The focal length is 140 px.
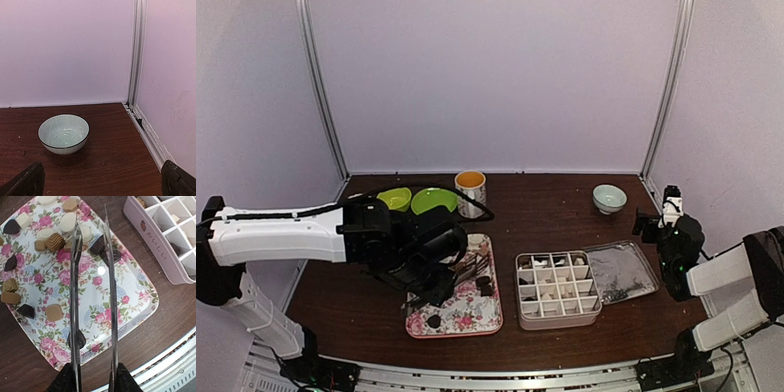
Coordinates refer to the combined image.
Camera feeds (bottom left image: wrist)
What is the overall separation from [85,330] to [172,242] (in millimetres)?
214

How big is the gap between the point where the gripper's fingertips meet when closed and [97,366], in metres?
0.16

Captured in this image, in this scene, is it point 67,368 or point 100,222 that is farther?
point 100,222

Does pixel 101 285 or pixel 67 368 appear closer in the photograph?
pixel 67 368

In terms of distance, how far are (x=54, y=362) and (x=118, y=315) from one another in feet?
0.45

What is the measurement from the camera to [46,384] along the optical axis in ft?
0.73

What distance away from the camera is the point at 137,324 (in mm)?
207

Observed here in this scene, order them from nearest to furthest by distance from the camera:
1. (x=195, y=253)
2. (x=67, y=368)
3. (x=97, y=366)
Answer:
1. (x=67, y=368)
2. (x=195, y=253)
3. (x=97, y=366)

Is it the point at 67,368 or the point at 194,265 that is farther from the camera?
the point at 194,265

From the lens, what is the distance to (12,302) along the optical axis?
0.20 metres

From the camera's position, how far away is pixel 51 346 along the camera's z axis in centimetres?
21.8

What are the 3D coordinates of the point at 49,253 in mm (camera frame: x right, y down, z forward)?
(-80, -68, 215)

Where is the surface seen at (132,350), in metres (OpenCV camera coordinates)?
(0.062, 0.101, 0.229)

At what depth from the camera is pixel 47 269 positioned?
0.705 feet

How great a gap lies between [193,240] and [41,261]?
0.927 ft

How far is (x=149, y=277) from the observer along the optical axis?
22.8 cm

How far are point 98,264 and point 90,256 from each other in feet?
0.06

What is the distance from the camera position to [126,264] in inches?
8.66

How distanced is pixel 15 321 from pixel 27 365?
3.63 inches

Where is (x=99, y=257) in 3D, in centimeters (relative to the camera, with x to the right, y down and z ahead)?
(0.3, -6.0, 21.8)

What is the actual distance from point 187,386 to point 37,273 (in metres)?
0.41

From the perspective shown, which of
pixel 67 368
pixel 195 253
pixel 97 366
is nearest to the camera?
pixel 67 368

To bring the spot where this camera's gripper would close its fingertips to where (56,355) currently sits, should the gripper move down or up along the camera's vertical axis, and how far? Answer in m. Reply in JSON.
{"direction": "down", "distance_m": 0.053}

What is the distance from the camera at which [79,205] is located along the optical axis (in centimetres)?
21.1

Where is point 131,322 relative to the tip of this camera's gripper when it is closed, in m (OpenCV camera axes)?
(0.058, -0.010, 0.126)

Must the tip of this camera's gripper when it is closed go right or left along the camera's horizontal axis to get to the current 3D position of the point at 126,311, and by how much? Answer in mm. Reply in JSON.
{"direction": "right", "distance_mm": 48}

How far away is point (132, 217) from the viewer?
8.21 inches
